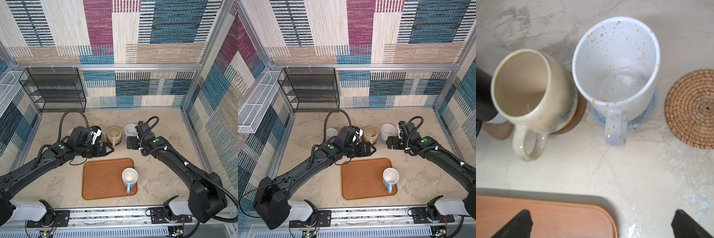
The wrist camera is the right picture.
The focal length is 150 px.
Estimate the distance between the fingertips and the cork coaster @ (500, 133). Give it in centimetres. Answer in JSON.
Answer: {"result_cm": 28.7}
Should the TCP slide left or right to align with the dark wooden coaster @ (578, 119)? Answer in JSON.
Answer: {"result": "left"}
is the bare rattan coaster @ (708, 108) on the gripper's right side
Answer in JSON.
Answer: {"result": true}
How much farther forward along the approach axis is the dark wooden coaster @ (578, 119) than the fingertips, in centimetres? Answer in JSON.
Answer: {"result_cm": 17.8}
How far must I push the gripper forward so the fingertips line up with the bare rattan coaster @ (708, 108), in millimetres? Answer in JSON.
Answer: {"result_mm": 144}
